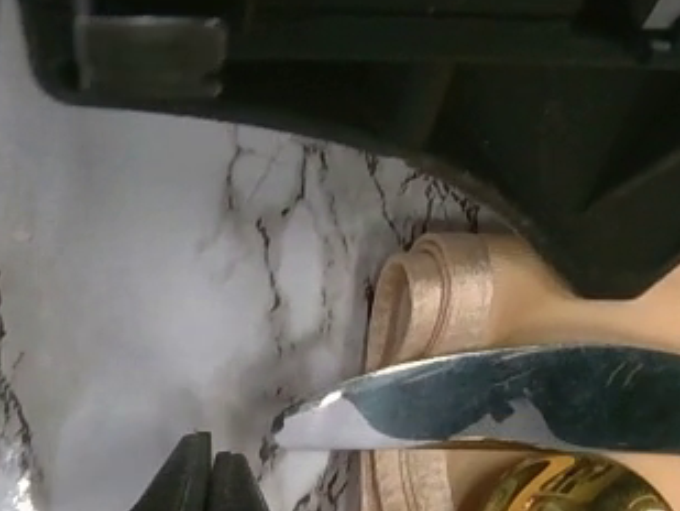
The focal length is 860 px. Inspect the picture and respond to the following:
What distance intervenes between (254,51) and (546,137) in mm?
51

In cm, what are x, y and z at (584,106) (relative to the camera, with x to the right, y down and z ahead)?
(2.9, -1.7, 10.9)

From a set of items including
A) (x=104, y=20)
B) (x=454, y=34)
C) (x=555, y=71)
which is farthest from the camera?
(x=555, y=71)

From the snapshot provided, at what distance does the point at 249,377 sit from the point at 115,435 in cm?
2.7

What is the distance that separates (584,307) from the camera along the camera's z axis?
0.515 ft

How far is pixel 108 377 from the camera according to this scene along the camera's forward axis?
0.502 feet

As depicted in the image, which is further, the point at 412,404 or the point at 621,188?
the point at 412,404

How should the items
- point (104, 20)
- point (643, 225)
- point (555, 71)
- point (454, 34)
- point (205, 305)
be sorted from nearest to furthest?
point (104, 20) < point (454, 34) < point (555, 71) < point (643, 225) < point (205, 305)

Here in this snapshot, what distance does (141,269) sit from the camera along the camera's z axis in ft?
0.50

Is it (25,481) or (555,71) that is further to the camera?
(25,481)

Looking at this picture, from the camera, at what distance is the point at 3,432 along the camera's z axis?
15.0cm

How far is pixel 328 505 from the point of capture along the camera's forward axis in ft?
0.55

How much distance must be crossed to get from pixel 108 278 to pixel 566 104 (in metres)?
0.08

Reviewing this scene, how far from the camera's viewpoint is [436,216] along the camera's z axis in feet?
0.54

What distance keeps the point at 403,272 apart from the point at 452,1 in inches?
3.36

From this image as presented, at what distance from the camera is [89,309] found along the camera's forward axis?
15.1cm

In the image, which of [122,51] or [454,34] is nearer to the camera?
[122,51]

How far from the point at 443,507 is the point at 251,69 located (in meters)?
0.10

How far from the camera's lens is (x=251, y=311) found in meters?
0.16

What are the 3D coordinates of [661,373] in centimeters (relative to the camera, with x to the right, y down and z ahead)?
(5.8, 2.2, 16.0)

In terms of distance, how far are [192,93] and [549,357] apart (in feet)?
0.36

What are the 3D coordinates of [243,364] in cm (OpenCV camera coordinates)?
(-1.8, 2.0, 15.9)

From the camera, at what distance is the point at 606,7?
2.98 inches
